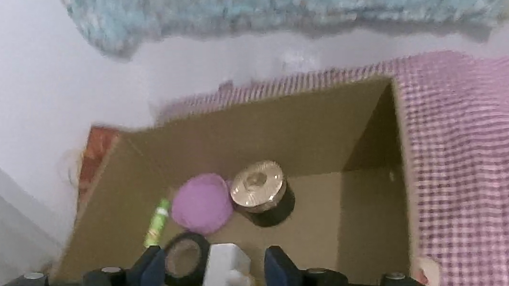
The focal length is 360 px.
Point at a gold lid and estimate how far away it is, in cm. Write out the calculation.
Pixel: (259, 187)
Opposite edges: (231, 196), (284, 179)
Size in pixels = √((284 - 231)² + (196 - 179)²) = 56 px
True size ≈ 5.6 cm
Depth = focal length · true size / size in pixels = 360 · 5.6 / 56 = 36.0 cm
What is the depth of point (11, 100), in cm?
82.3
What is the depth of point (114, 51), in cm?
111.7
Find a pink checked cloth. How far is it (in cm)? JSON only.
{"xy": [489, 163], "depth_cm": 26.2}
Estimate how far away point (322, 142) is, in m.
0.334
